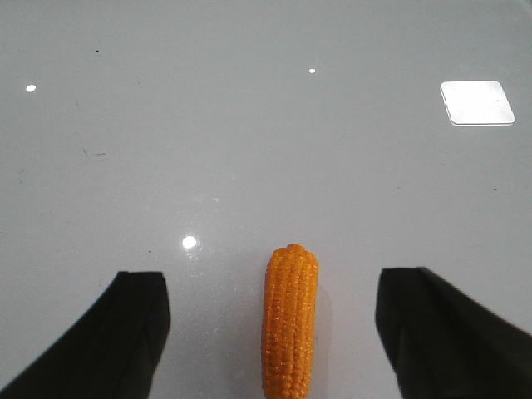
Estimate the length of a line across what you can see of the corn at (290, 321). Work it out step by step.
True size ≈ 4.0 cm
Edge pixels: (264, 320), (314, 323)
Apparent size = √((314 - 264)² + (323 - 320)²) = 50 px
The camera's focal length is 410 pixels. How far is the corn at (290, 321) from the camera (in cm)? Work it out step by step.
Distance from the camera = focal length · true size / apparent size = 410 · 4.0 / 50 = 32.8 cm
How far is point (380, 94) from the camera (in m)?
0.54
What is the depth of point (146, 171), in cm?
48.2
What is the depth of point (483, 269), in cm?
38.5
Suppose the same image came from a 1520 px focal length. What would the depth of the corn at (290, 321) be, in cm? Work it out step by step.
Distance from the camera = focal length · true size / apparent size = 1520 · 4.0 / 50 = 121.6 cm
